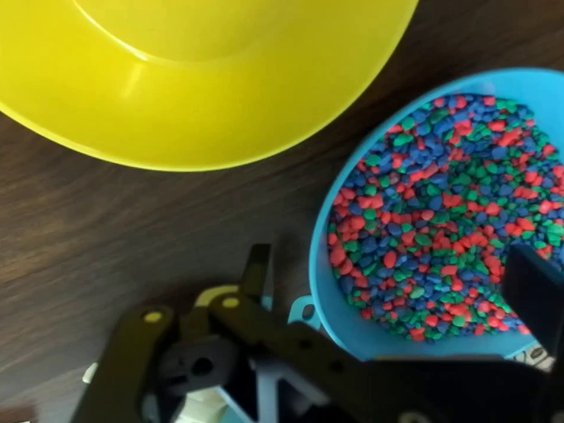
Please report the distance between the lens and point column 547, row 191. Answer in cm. About 24.1 cm from the camera.
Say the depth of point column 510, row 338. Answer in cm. Around 25.0 cm.
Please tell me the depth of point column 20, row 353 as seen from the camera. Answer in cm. 27.9 cm from the camera.
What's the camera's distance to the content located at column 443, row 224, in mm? Roughly 241 mm.
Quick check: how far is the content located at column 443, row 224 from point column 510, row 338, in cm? Looks like 8.2 cm.
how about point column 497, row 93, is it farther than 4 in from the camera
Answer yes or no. Yes.
